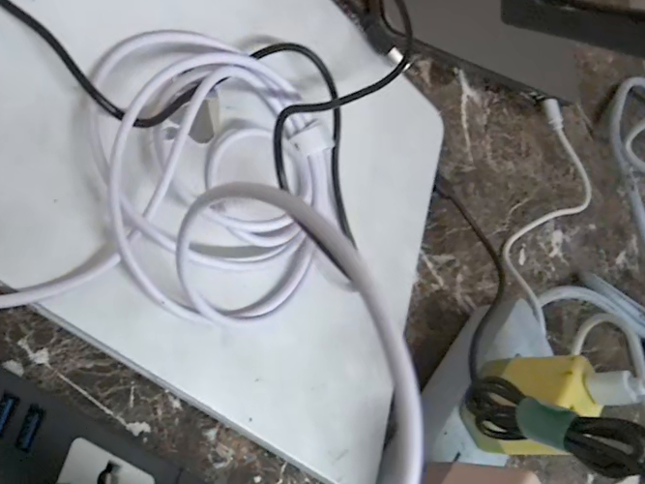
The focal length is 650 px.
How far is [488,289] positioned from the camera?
441 millimetres

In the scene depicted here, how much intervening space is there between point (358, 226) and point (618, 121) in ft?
1.08

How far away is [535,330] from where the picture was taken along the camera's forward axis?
410 mm

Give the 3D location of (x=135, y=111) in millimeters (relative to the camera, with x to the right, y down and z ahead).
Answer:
(-72, -48, 246)

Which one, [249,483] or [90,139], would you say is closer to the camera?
[90,139]

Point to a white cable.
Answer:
(214, 172)

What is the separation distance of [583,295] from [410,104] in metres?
0.16

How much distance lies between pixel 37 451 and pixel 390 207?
0.749ft

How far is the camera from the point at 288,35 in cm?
32.9

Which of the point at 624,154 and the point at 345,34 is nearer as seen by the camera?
the point at 345,34

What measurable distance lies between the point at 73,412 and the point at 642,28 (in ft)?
0.81

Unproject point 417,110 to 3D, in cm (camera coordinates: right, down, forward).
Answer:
(4.6, -6.7, 39.7)

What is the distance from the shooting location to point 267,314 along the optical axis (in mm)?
280

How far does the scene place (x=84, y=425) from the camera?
0.19 meters

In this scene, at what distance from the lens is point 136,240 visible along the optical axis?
242 millimetres

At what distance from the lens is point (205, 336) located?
0.26m

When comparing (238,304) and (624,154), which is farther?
(624,154)

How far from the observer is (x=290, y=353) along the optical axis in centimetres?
28.9
